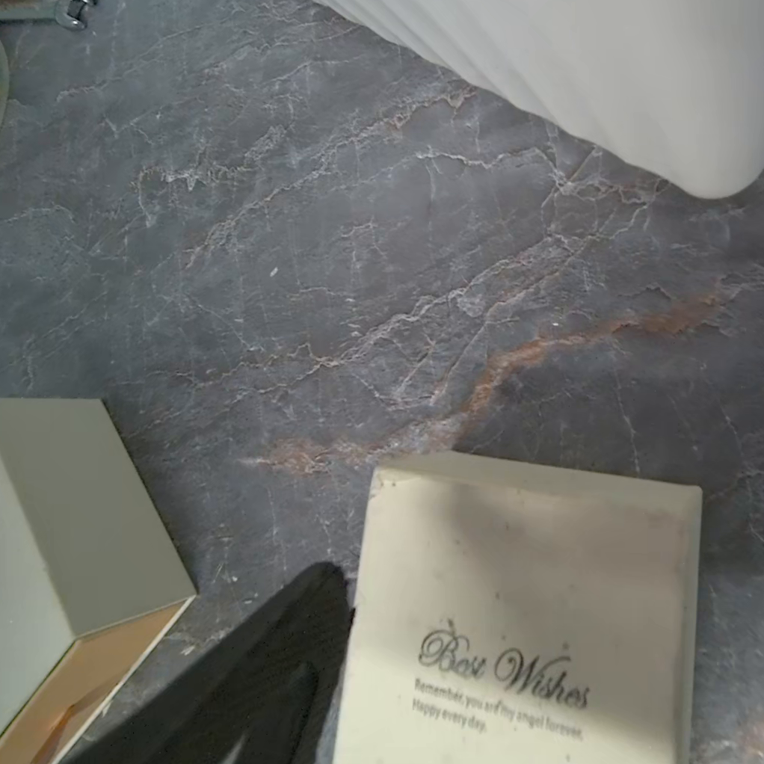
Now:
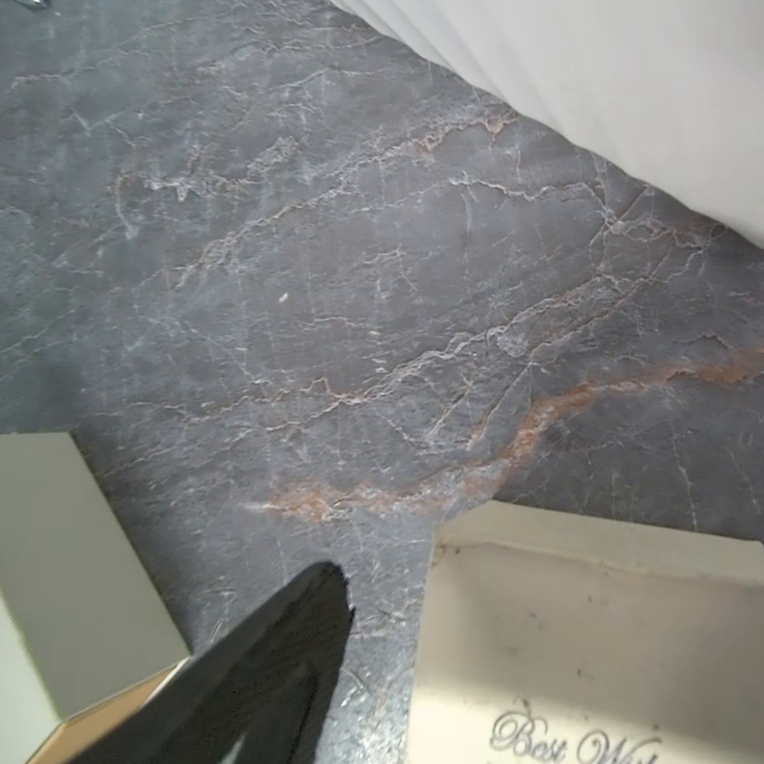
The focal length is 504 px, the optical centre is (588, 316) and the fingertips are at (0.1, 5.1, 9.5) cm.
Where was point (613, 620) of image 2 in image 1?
[528, 546]
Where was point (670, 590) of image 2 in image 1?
[580, 517]
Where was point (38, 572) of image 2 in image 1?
[65, 513]
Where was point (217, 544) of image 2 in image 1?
[218, 495]
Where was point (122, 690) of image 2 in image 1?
[130, 618]
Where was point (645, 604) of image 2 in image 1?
[558, 531]
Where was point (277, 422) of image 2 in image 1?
[268, 385]
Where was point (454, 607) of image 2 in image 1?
[389, 535]
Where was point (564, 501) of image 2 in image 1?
[517, 451]
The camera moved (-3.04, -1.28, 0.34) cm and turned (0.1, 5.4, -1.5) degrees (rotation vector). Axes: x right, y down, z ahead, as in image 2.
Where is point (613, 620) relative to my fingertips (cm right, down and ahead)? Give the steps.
In image 1: (528, 546)
Lens distortion: small
With the camera's turn undone = (528, 546) rotated by (-0.1, -5.4, 1.5) degrees = (473, 549)
Disparity in x = 473 - 613 = -140 px
Pixels from centre = 473 - 588 = -115 px
Depth = (focal length × move right - pixels from centre × move ahead) / disparity = (504 × (-3.04) - (-115) × 0.34) / (-140) = (-1532.16 - (-39.1)) / (-140) = -1493.06 / (-140) = 10.7 cm
Right of the camera ≈ 0.5 cm
Down from the camera ≈ 6.1 cm
Offset = (right, down, depth) - fingertips = (0.5, 6.1, 10.7) - (0.1, 5.1, 9.5) = (0.4, 1.0, 1.2) cm
Between the fingers? maybe
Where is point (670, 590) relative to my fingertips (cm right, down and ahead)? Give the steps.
In image 1: (580, 517)
Lens distortion: small
With the camera's turn undone = (580, 517) rotated by (-0.1, -5.4, 1.5) degrees = (527, 518)
Disparity in x = 527 - 670 = -143 px
Pixels from centre = 527 - 588 = -61 px
Depth = (focal length × move right - pixels from centre × move ahead) / disparity = (504 × (-3.04) - (-61) × 0.34) / (-143) = (-1532.16 - (-20.74)) / (-143) = -1511.42 / (-143) = 10.6 cm
Right of the camera ≈ 1.7 cm
Down from the camera ≈ 5.4 cm
Offset = (right, down, depth) - fingertips = (1.7, 5.4, 10.6) - (0.1, 5.1, 9.5) = (1.6, 0.3, 1.1) cm
Between the fingers? maybe
